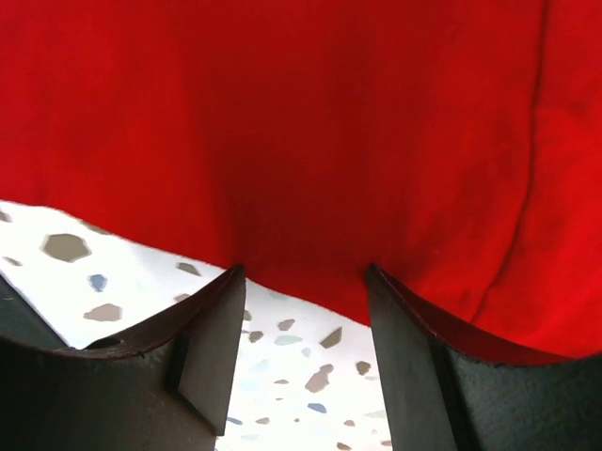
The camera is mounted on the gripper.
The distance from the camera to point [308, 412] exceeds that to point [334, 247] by 0.089 m.
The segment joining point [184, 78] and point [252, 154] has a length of 0.029 m.
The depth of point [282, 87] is 0.105 m.
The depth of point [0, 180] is 0.121 m.
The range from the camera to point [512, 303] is 0.144 m.
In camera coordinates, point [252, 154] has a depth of 0.118 m.
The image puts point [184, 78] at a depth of 0.104 m.
